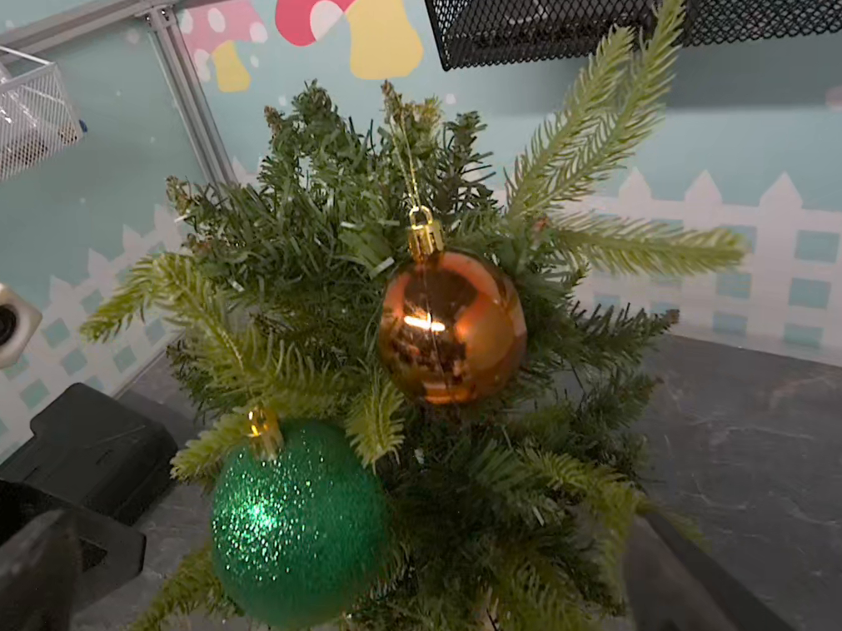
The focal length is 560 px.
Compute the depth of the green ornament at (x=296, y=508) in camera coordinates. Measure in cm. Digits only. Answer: 16.7
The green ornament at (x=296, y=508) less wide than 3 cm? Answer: No.
